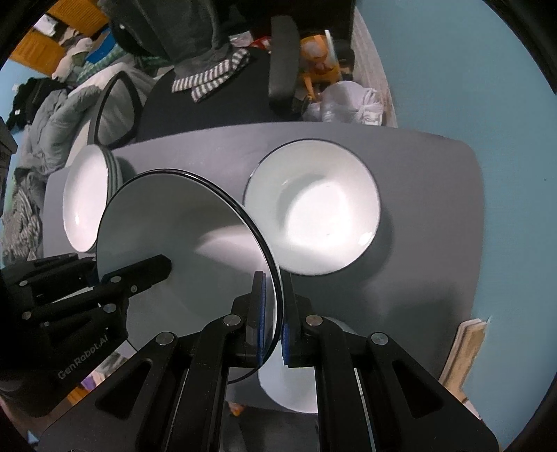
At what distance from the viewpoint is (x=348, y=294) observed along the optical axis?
214 mm

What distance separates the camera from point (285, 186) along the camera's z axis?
21.1 cm

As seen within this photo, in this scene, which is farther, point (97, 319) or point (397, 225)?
point (397, 225)

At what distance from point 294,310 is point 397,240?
17.3 cm

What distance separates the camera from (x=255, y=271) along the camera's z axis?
13.1cm

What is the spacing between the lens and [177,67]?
49.9 centimetres

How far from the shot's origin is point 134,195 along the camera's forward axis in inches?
3.92

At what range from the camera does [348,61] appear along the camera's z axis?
0.731 m

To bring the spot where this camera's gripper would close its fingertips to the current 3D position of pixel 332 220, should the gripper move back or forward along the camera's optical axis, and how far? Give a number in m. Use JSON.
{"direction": "forward", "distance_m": 0.082}

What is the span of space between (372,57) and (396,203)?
0.671 meters

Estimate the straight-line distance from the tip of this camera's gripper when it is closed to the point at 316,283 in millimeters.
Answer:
108

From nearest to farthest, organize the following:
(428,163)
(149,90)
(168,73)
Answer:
(428,163) < (168,73) < (149,90)

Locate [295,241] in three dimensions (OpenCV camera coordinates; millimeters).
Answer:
(25, 15, 218)

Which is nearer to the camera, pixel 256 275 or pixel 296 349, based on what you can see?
pixel 296 349

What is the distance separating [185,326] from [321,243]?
147 mm

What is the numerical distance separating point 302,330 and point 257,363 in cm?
2.3

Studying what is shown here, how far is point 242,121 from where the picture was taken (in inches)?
18.92

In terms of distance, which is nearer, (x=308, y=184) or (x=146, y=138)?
(x=308, y=184)

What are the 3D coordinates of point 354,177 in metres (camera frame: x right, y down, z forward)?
(0.073, -0.043, 0.174)

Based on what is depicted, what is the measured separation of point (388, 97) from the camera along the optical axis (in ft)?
1.557

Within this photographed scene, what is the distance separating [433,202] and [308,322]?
0.216 metres

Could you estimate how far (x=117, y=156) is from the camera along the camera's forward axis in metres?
0.284

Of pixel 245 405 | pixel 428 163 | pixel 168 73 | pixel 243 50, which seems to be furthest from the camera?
pixel 168 73

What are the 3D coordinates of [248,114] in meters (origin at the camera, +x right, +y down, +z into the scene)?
(-0.055, -0.278, 0.476)

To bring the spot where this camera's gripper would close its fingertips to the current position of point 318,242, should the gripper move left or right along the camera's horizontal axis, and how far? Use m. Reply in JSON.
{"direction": "right", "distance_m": 0.047}

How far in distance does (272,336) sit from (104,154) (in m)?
0.317

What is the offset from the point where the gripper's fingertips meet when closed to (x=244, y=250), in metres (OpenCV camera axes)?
(-0.017, -0.022, 0.003)
